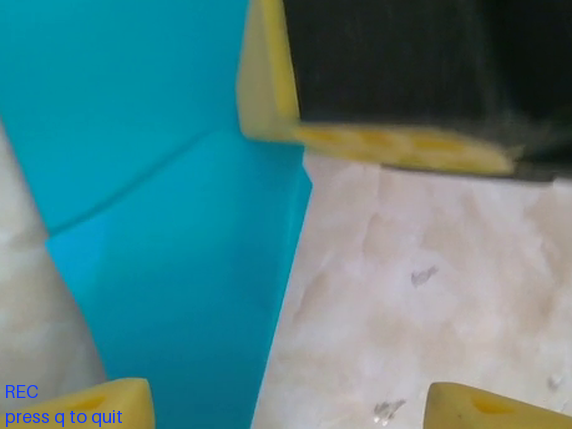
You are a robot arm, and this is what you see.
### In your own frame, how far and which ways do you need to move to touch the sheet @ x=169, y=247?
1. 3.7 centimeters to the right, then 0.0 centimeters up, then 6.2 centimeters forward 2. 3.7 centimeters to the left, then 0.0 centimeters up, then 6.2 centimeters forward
2

